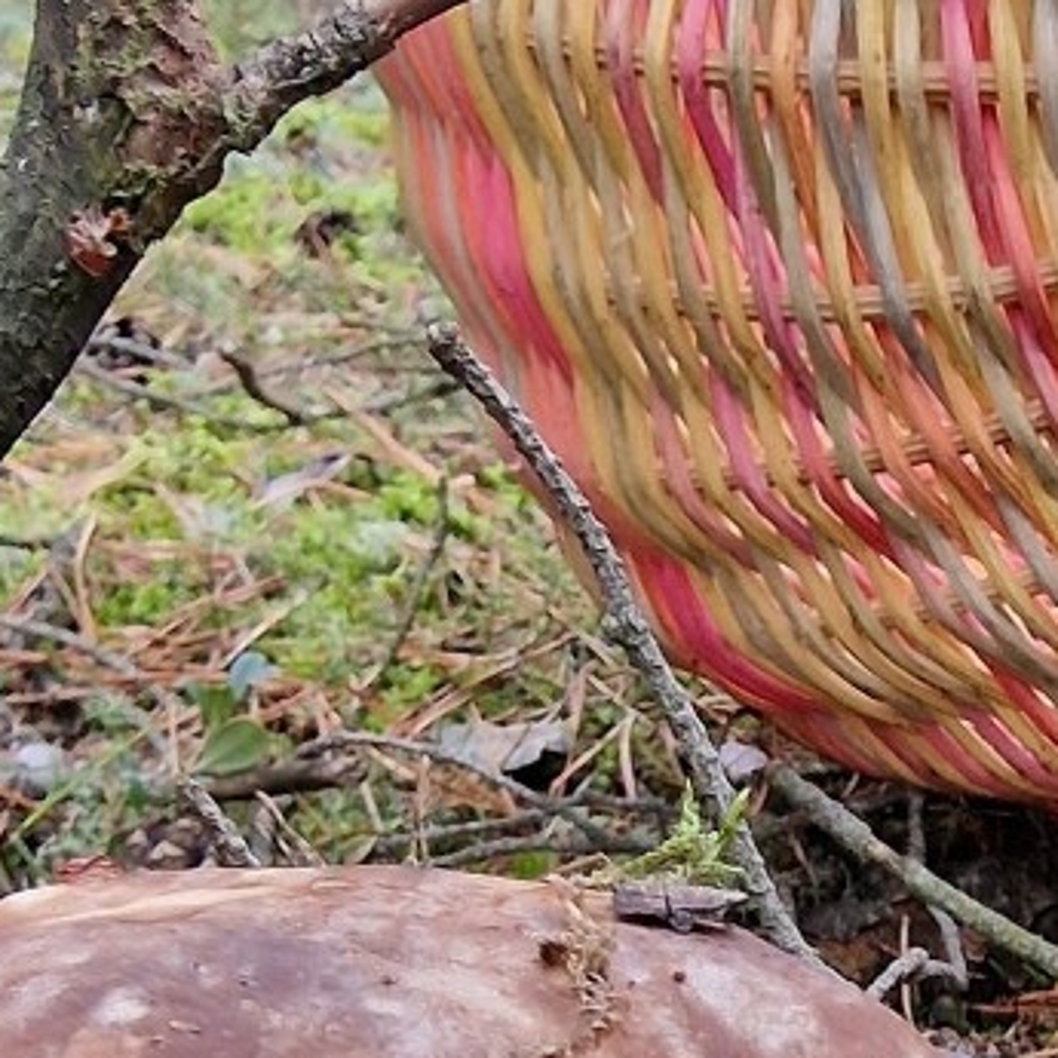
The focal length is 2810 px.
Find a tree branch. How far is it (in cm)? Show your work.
Pixel: (630, 633)
Endpoints: (446, 326), (808, 958)
Size in the image = √((808 − 446)² + (958 − 326)²) = 728 px
Real size ≈ 8.6 cm
Depth = focal length × real size ÷ size in the image = 2810 × 8.6 ÷ 728 = 33.2 cm
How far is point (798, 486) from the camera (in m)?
0.370
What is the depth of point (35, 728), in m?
0.480
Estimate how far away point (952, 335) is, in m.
0.353
